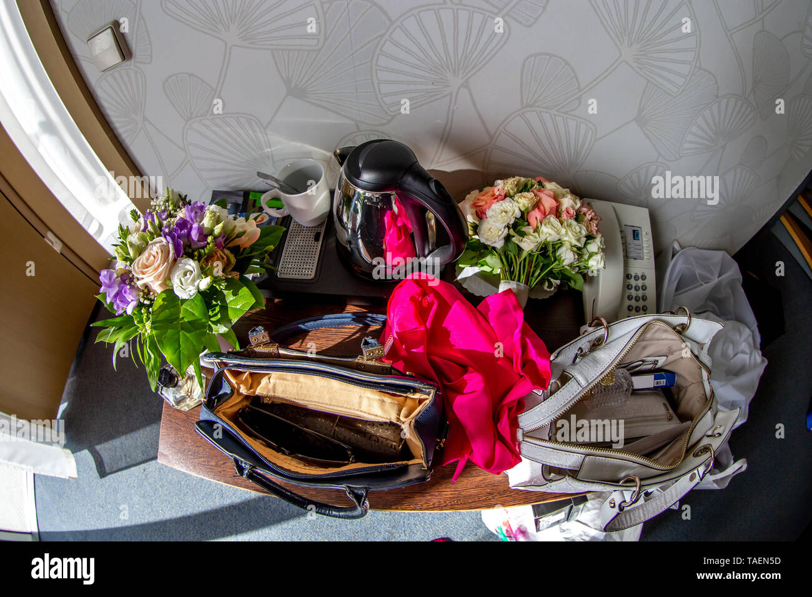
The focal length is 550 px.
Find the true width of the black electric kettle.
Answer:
7.6 inches.
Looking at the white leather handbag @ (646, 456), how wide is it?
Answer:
11.9 inches.
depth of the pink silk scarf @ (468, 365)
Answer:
28.3 inches.
